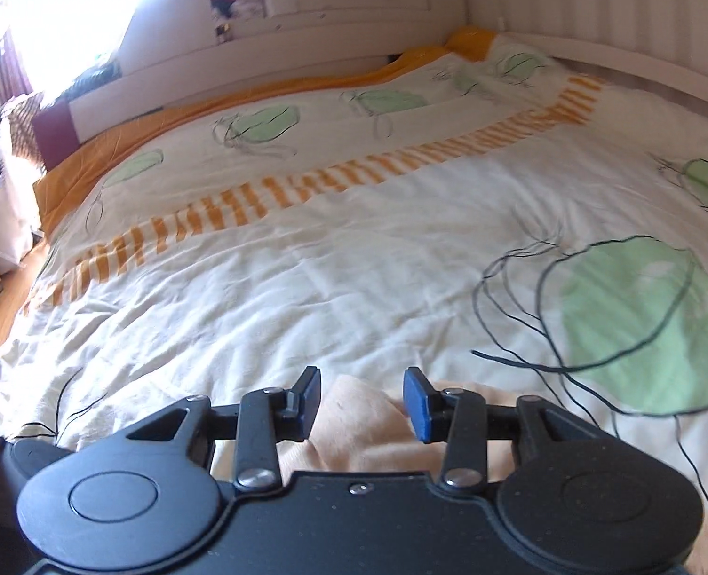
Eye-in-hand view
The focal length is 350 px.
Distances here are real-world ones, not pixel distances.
The direct distance between pixel 206,312 and pixel 189,182 works out to 11.2 in.
As the crow flies, pixel 401,267 to pixel 452,371 is 5.0 in.
Pixel 401,267 appears at a camera distance of 13.2 in.
Looking at pixel 452,371 and pixel 354,284, the one further back is pixel 354,284.
Checking pixel 241,275 against pixel 189,182, the farther from the camera turns out to be pixel 189,182.
Along the camera's viewing axis, pixel 660,318 is 8.9 in out.
